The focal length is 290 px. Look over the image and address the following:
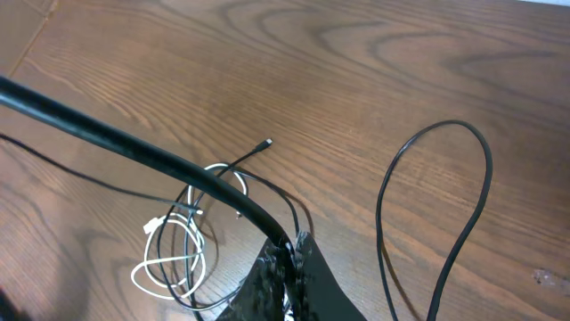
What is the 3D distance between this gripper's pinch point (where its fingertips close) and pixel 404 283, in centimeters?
28.0

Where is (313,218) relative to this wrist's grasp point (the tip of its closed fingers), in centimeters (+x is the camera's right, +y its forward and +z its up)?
(4.0, 27.6, -4.1)

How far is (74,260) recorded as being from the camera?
48.2 cm

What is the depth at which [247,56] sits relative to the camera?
0.48 metres

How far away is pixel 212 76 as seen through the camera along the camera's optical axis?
0.49 metres

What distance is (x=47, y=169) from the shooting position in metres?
0.57

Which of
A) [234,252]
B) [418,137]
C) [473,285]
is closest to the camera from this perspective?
[473,285]

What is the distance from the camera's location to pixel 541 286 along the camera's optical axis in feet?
0.92

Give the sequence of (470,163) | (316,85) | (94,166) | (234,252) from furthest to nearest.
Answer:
(94,166) → (316,85) → (234,252) → (470,163)

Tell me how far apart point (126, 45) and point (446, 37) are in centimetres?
58.6

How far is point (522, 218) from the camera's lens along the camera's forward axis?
299 mm

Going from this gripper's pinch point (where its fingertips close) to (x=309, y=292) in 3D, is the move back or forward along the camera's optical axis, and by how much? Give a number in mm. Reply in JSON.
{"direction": "back", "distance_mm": 32}

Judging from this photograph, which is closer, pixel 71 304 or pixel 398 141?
pixel 398 141

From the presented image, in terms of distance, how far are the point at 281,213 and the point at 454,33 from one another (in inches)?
12.91

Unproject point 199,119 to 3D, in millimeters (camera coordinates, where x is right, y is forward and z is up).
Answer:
(-135, 474, 66)

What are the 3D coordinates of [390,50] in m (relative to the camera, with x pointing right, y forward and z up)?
(0.150, 0.398, 0.150)

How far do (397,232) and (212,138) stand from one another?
29.6 centimetres

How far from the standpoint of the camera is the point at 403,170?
350mm

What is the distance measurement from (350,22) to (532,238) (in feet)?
1.16

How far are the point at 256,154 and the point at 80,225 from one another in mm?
345

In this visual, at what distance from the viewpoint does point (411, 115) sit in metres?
0.36

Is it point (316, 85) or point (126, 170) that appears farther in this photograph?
point (126, 170)

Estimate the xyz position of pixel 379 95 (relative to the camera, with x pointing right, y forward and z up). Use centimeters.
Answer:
(13.0, 38.6, 8.4)

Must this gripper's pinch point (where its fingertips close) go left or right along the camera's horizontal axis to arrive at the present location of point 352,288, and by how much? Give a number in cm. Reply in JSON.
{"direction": "right", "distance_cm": 8.1}

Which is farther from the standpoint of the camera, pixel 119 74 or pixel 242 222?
pixel 119 74

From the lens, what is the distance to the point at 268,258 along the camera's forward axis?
0.08m

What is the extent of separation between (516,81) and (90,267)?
2.162ft
